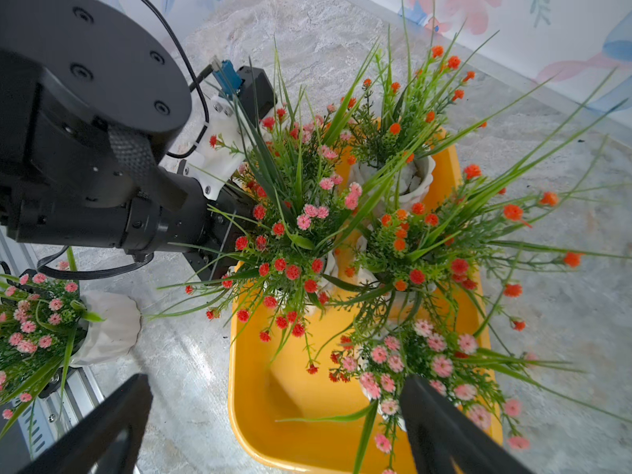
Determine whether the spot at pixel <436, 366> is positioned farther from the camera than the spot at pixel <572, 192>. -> No
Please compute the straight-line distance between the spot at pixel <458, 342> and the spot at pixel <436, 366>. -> Approx. 2.1cm
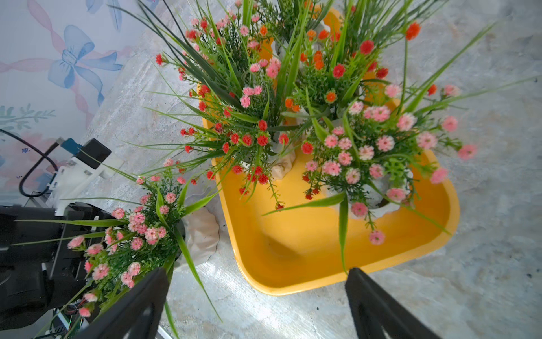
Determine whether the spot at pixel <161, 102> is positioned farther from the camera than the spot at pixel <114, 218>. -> Yes
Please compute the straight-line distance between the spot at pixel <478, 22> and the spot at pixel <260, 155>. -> Approx. 42.0cm
